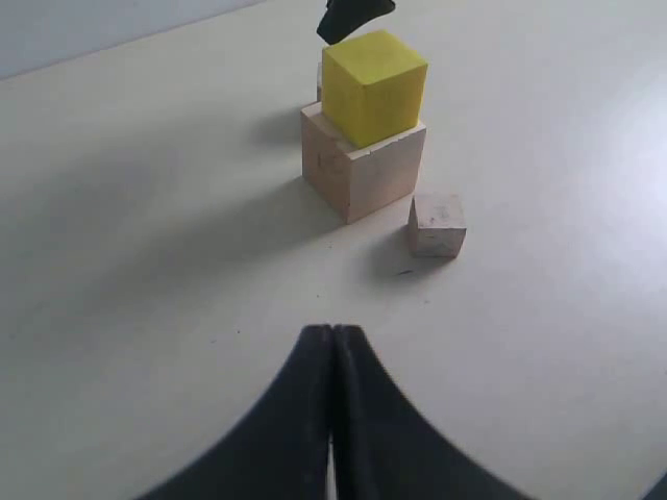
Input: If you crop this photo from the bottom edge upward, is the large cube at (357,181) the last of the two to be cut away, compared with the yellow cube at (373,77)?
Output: No
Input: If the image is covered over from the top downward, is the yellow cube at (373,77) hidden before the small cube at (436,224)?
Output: Yes
